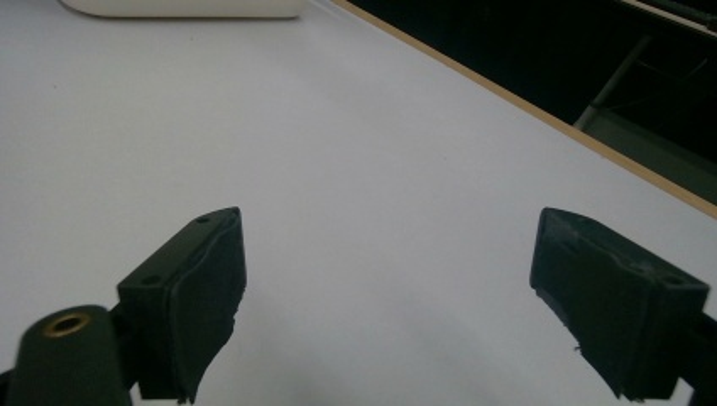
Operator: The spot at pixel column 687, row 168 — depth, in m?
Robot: 1.348 meters
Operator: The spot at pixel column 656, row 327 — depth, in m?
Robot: 0.063 meters
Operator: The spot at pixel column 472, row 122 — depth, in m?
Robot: 0.346 meters
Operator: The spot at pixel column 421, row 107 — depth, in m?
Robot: 0.342 meters
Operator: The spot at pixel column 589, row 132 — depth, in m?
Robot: 1.479 meters
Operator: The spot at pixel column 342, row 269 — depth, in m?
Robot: 0.180 meters
